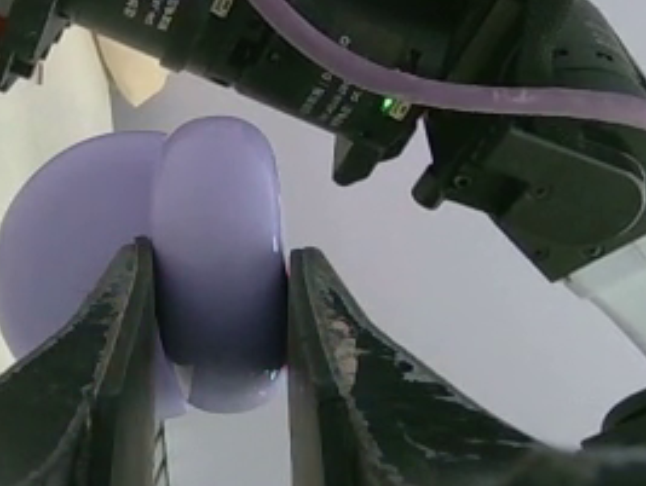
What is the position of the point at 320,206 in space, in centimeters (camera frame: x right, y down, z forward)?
(-0.3, -3.3, 82.8)

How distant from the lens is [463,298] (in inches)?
33.09

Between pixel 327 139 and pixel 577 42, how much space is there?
54.5cm

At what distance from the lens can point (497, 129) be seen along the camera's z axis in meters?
0.262

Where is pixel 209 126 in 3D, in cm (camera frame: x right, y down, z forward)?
(-1.8, -1.8, 14.6)

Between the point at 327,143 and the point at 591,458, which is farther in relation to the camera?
the point at 327,143

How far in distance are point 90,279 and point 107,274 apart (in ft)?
0.104

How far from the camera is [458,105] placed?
25.1 centimetres

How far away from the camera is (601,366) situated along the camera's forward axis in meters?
0.849

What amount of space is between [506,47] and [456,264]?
1.913 ft

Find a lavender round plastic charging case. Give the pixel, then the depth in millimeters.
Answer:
(218, 264), 136 millimeters

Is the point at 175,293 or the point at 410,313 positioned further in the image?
the point at 410,313

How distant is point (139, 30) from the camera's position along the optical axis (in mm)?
253

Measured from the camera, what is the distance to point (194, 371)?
0.463 feet

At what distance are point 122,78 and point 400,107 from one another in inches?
20.22

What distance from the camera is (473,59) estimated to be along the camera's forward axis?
0.259m

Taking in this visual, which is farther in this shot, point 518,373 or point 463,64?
point 518,373

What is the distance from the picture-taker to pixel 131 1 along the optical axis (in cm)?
24.6
